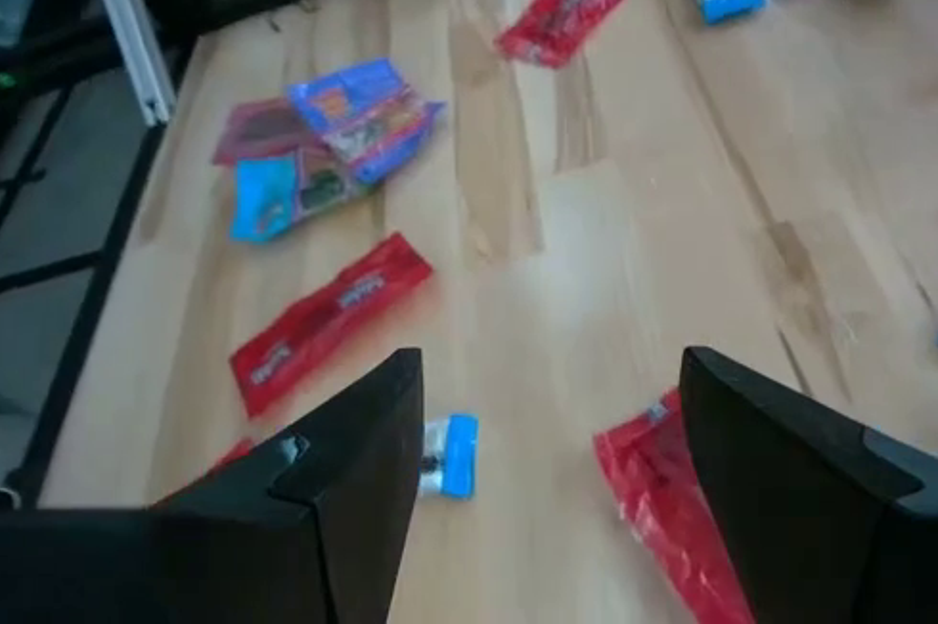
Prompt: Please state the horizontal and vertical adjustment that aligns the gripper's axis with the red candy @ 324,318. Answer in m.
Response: left 0.103; down 0.074

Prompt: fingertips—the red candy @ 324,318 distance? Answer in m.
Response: 0.225

